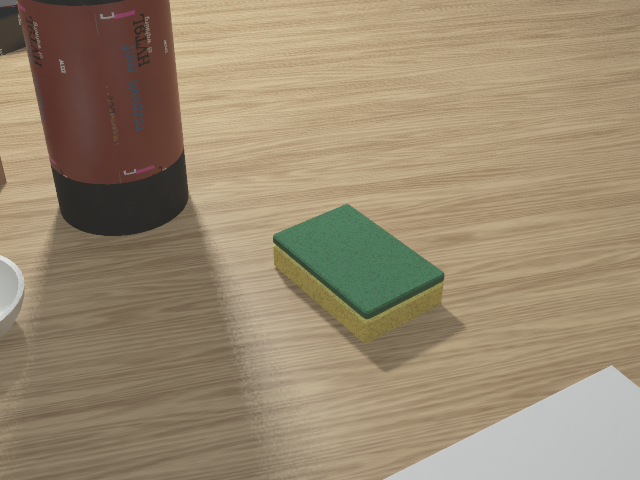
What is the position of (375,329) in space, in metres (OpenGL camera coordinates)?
(0.031, -0.049, -0.474)

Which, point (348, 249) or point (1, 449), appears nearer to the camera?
point (1, 449)

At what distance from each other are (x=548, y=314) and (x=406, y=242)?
0.343ft

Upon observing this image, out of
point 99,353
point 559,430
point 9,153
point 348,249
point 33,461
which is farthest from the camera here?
point 9,153

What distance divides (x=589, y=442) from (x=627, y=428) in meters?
0.018

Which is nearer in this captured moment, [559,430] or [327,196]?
[559,430]

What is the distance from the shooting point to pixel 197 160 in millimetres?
638

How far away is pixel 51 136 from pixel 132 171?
54 mm

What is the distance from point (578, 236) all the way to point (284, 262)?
197mm

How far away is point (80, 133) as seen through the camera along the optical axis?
20.31 inches

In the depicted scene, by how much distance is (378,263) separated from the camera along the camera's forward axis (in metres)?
0.497

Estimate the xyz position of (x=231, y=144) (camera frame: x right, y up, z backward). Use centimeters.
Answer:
(-6.8, 7.3, -65.8)

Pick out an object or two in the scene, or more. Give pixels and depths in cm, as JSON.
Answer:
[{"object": "sponge", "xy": [358, 271], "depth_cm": 49.1}]

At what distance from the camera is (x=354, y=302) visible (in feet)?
1.540

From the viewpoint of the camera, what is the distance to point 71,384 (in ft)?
1.480

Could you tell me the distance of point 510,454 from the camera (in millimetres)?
326

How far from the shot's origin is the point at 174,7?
889 millimetres

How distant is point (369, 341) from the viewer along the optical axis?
1.561 ft
